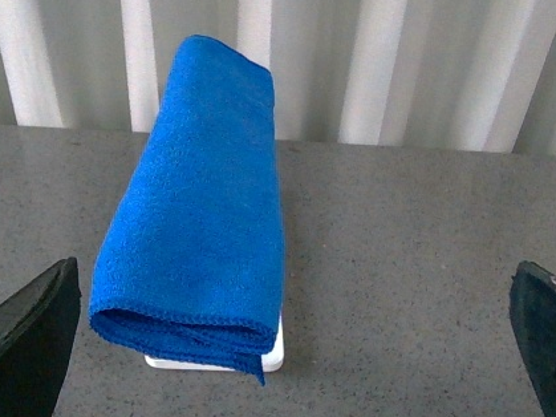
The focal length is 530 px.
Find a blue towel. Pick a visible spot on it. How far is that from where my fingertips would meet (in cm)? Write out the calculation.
Where the fingertips would meet: pixel (288, 281), depth ≈ 10.2 cm
Blue towel: pixel (187, 280), depth ≈ 28.9 cm
Forward = object depth - fingertip depth = 28.9 - 10.2 = 18.7 cm
Right of the fingertips ≈ -3.9 cm
Down from the fingertips ≈ 3.9 cm
Straight-line distance = sqrt(forward^2 + right^2 + down^2) = sqrt(18.7^2 + (-3.9)^2 + 3.9^2) = 19.5 cm
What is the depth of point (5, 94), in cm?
72.6
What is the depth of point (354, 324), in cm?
44.6
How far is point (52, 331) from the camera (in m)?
0.087
